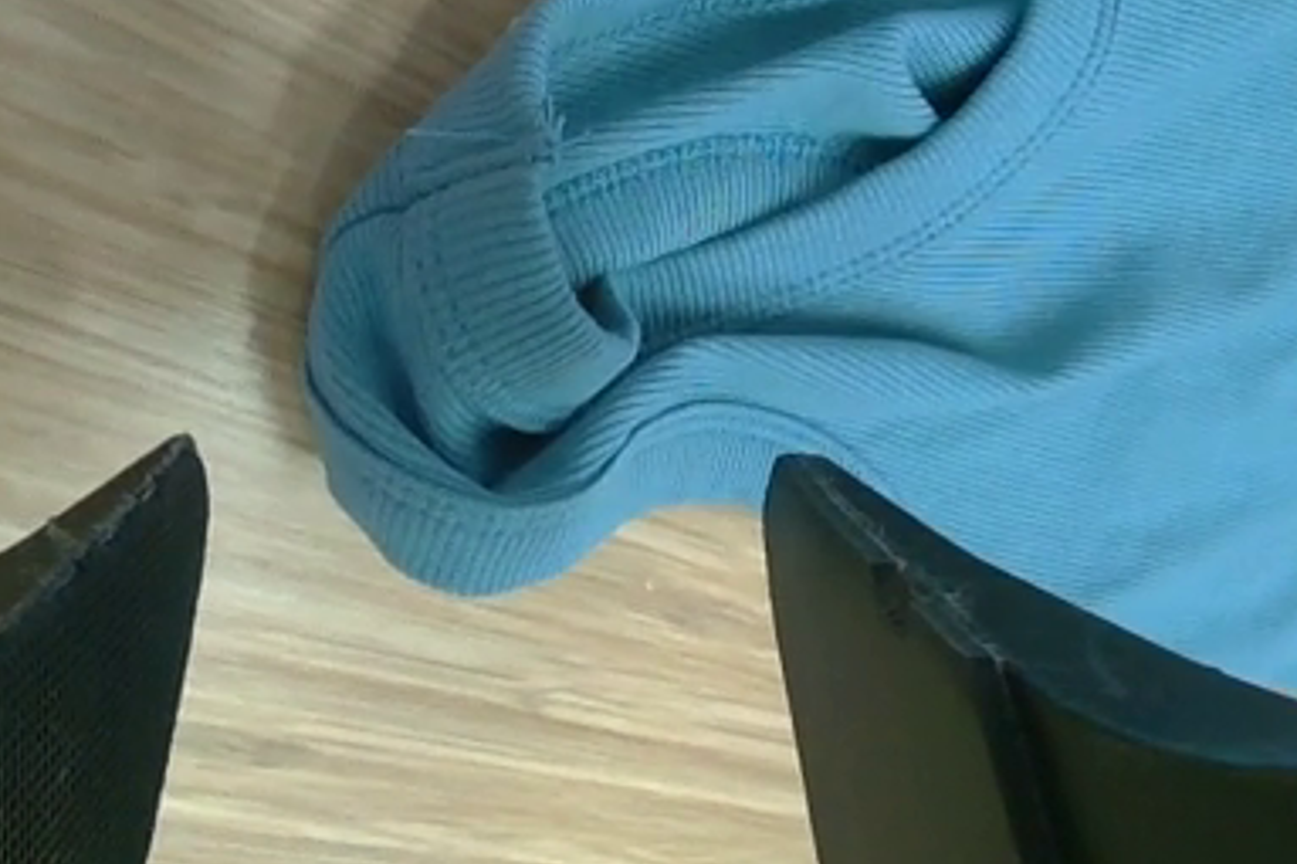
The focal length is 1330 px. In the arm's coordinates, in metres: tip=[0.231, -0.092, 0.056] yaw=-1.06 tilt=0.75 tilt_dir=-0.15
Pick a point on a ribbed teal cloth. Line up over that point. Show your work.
Ribbed teal cloth: pixel (1112, 181)
Going straight down, the gripper lands at: (381, 395)
Offset right in the picture ≈ 0.149 m
Offset up in the picture ≈ 0.012 m
Picture right, in the arm's axes = (cos(yaw), sin(yaw)) = (cos(-1.06), sin(-1.06)) = (0.489, -0.872)
Picture up, in the arm's axes = (-sin(yaw), cos(yaw)) = (0.872, 0.489)
Move = offset right × picture right + offset up × picture up = 0.149 × (0.489, -0.872) + 0.012 × (0.872, 0.489) = (0.083, -0.124) m
New position = tip + move = (0.231, -0.092) + (0.083, -0.124) = (0.314, -0.216) m
Distance to move = √(0.083² + (-0.124)²) = 0.149 m
Lined up before moving (within 0.02 m)? 0.149 ≥ 0.02, so no
